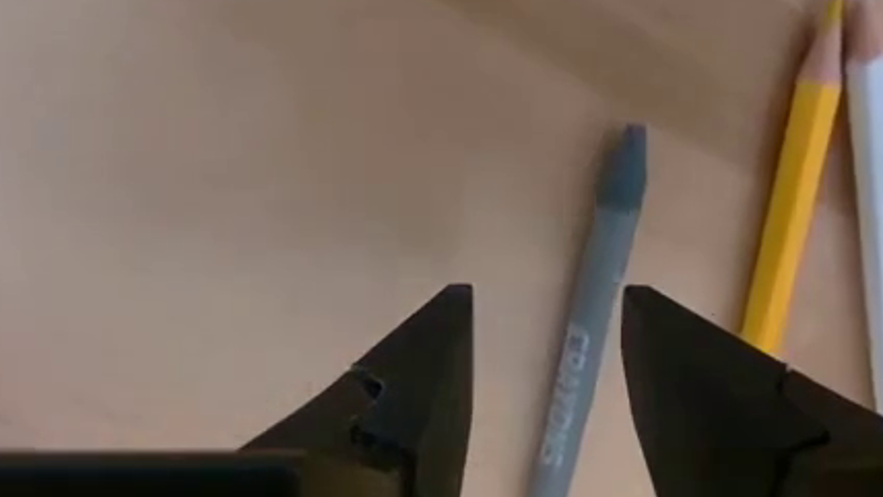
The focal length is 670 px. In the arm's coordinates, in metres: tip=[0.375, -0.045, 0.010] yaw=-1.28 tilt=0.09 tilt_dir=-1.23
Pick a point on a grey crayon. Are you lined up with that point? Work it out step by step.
Grey crayon: pixel (617, 199)
Where the gripper would land: (541, 265)
Error right in the image ~ 0.013 m
Error up in the image ~ 0.014 m
Image right, in the arm's axes = (cos(yaw), sin(yaw)) = (cos(-1.28), sin(-1.28)) = (0.287, -0.958)
Image up, in the arm's axes = (-sin(yaw), cos(yaw)) = (0.958, 0.287)
Move = error right * image right + error up * image up = 0.013 * (0.287, -0.958) + 0.014 * (0.958, 0.287) = (0.017, -0.008) m
Target = tip + move = (0.375, -0.045) + (0.017, -0.008) = (0.392, -0.053) m
Distance to move = sqrt(0.017**2 + (-0.008)**2) = 0.019 m
Lined up (within 0.02 m)? 0.019 < 0.02, so yes
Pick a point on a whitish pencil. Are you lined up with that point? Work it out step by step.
Whitish pencil: pixel (871, 100)
Where the gripper would land: (541, 265)
Error right in the image ~ 0.056 m
Error up in the image ~ 0.031 m
Image right, in the arm's axes = (cos(yaw), sin(yaw)) = (cos(-1.28), sin(-1.28)) = (0.287, -0.958)
Image up, in the arm's axes = (-sin(yaw), cos(yaw)) = (0.958, 0.287)
Move = error right * image right + error up * image up = 0.056 * (0.287, -0.958) + 0.031 * (0.958, 0.287) = (0.046, -0.045) m
Target = tip + move = (0.375, -0.045) + (0.046, -0.045) = (0.421, -0.090) m
Distance to move = sqrt(0.046**2 + (-0.045)**2) = 0.064 m
Lined up (within 0.02 m)? 0.064 >= 0.02, so no
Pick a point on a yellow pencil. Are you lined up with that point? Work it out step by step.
Yellow pencil: pixel (815, 100)
Where the gripper would land: (541, 265)
Error right in the image ~ 0.046 m
Error up in the image ~ 0.031 m
Image right, in the arm's axes = (cos(yaw), sin(yaw)) = (cos(-1.28), sin(-1.28)) = (0.287, -0.958)
Image up, in the arm's axes = (-sin(yaw), cos(yaw)) = (0.958, 0.287)
Move = error right * image right + error up * image up = 0.046 * (0.287, -0.958) + 0.031 * (0.958, 0.287) = (0.043, -0.035) m
Target = tip + move = (0.375, -0.045) + (0.043, -0.035) = (0.418, -0.080) m
Distance to move = sqrt(0.043**2 + (-0.035)**2) = 0.055 m
Lined up (within 0.02 m)? 0.055 >= 0.02, so no
